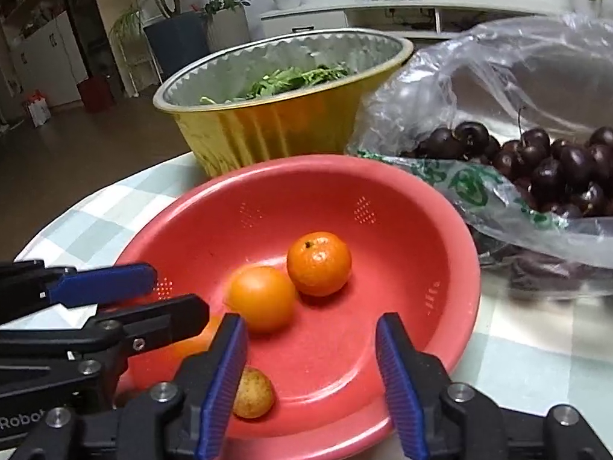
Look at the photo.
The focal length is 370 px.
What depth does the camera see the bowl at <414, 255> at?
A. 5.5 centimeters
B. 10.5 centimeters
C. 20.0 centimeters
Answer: C
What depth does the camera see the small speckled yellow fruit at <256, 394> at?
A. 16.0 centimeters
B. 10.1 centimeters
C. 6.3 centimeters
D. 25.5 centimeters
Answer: A
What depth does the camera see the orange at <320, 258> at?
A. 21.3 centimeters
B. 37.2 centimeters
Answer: A
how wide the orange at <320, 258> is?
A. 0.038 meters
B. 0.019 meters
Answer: A
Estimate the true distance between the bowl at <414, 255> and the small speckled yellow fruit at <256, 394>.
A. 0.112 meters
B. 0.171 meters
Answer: A
